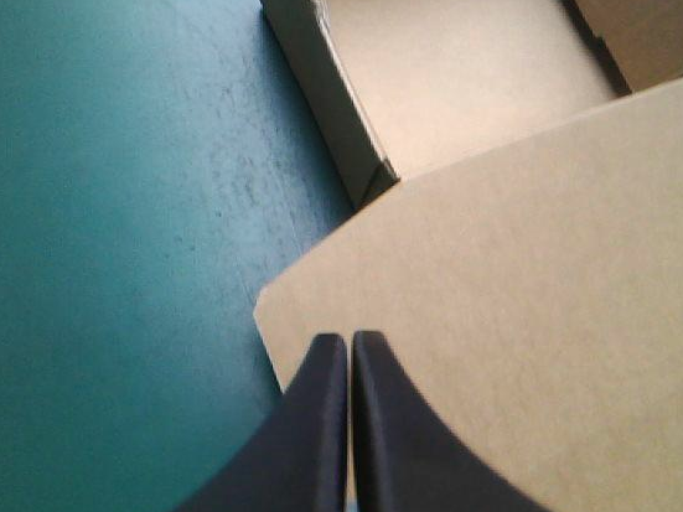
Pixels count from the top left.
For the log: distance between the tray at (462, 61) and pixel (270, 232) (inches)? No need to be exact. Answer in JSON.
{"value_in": 8}
